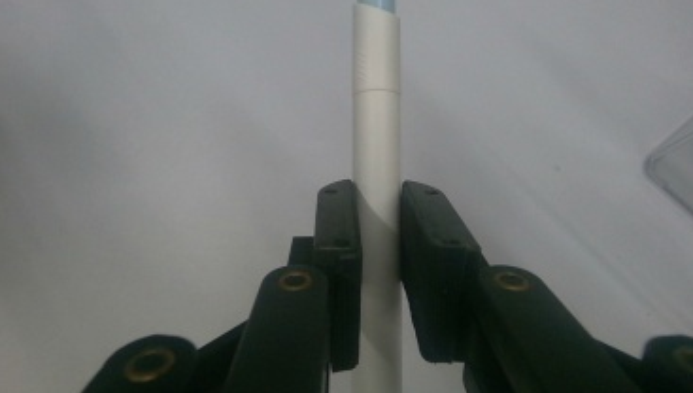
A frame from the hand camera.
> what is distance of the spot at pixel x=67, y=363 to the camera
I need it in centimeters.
~16.4 centimeters
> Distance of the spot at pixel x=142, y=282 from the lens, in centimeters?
~17.4 centimeters
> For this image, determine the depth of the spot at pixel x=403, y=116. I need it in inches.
~7.6 inches
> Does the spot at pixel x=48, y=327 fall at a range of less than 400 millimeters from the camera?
yes
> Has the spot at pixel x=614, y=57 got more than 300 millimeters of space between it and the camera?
no
